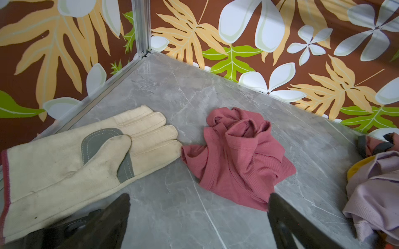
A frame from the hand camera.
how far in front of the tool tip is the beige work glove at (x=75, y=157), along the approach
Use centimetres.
~12.0 centimetres.
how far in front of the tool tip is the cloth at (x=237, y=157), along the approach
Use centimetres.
~12.2 centimetres.
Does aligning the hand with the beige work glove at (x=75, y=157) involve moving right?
No.
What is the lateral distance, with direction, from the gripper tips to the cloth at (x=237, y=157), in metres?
Right by 0.067 metres.
